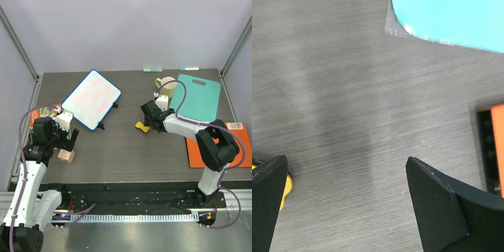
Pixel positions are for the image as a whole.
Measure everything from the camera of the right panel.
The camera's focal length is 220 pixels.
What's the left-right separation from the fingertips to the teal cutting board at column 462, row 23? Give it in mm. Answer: 106 mm right.
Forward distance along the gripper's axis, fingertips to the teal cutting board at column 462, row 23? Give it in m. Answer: About 0.128 m.
